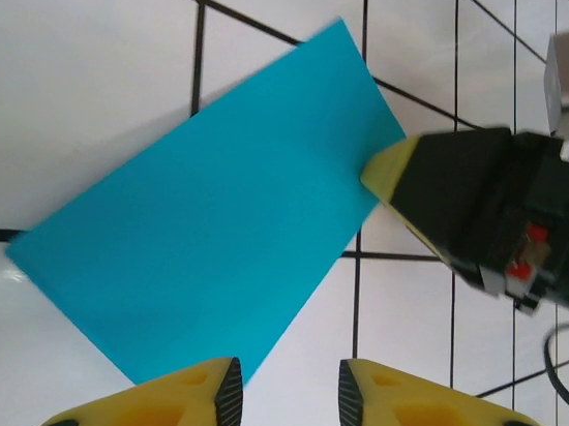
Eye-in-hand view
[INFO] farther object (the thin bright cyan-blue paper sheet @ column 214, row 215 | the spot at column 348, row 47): the spot at column 348, row 47
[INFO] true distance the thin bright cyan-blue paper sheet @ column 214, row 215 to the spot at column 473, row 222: 10.7 cm
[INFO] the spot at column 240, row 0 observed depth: 18.0 cm
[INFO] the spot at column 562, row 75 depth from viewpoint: 17.8 cm
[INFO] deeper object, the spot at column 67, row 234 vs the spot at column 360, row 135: the spot at column 360, row 135
